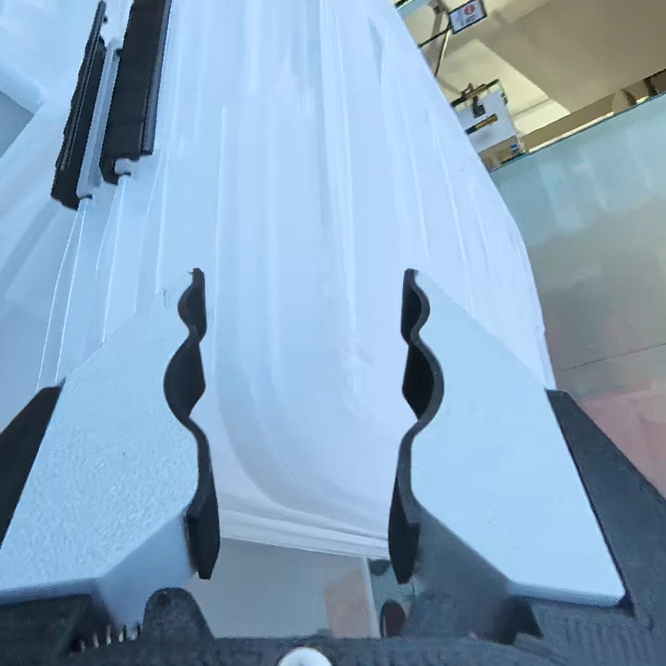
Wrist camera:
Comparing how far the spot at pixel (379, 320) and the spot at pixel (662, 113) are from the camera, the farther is the spot at pixel (662, 113).
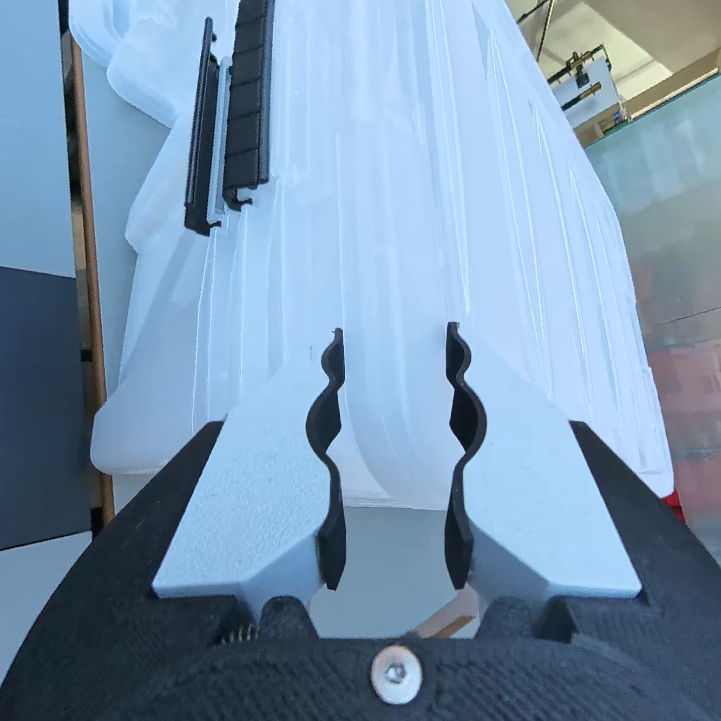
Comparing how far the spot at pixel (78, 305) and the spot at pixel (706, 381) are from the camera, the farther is the spot at pixel (706, 381).
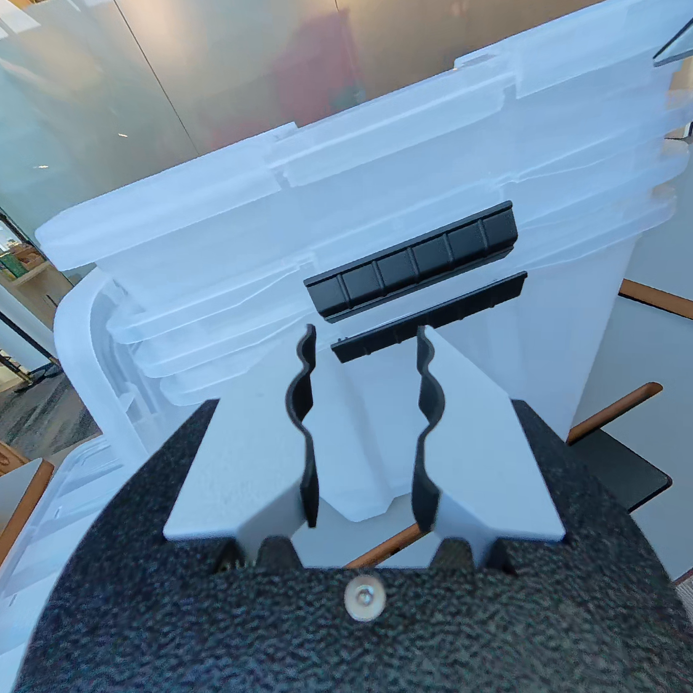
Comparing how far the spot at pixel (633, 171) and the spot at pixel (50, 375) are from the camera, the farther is the spot at pixel (50, 375).
